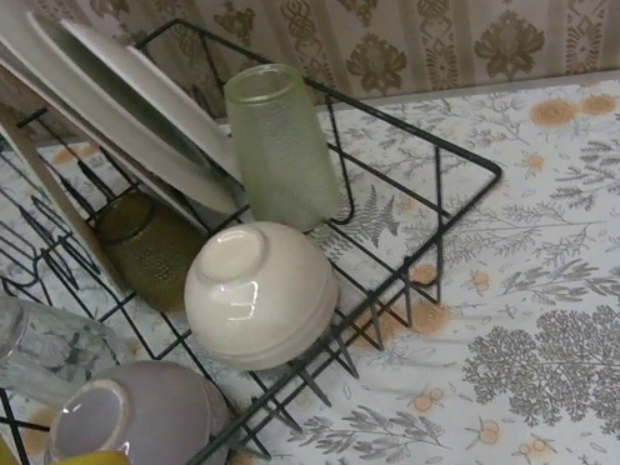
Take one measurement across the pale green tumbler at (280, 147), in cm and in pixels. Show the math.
Actual size ≈ 7.0 cm
Endpoints: (236, 161), (324, 135)
Size in pixels = √((324 − 236)² + (161 − 135)²) = 92 px
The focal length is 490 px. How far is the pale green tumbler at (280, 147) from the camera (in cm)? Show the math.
Distance from the camera = focal length × actual size / size in pixels = 490 × 7.0 / 92 = 37.3 cm
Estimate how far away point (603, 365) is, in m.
0.31
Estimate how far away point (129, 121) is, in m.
0.32
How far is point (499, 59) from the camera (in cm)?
51.0
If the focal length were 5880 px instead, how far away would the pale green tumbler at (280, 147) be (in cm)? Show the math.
Distance from the camera = focal length × actual size / size in pixels = 5880 × 7.0 / 92 = 447.4 cm
